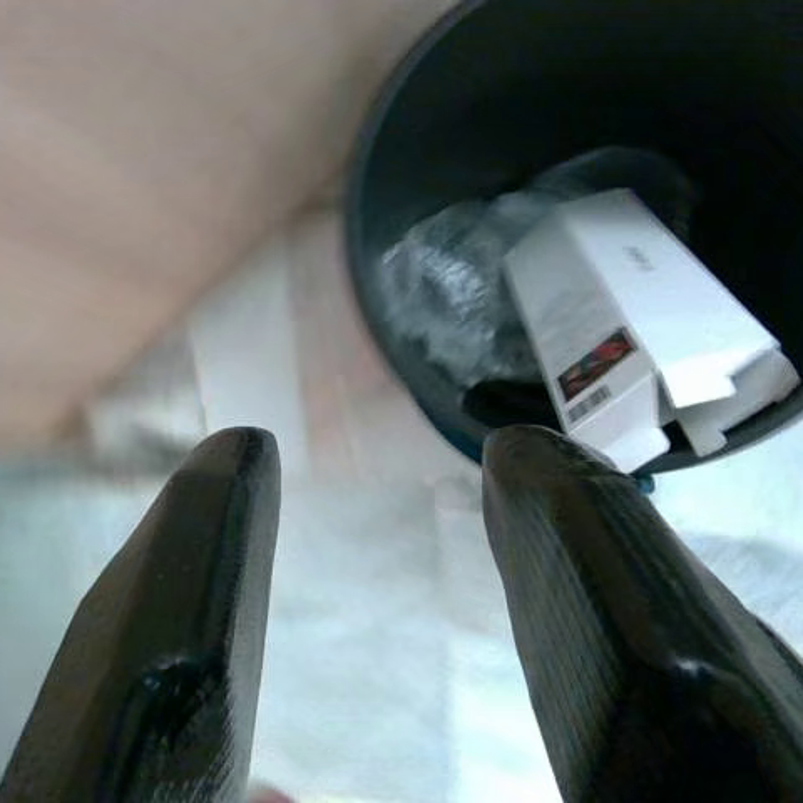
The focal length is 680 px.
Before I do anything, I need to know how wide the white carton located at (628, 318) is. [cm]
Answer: About 12.3 cm.
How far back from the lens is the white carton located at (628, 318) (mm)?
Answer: 392 mm.
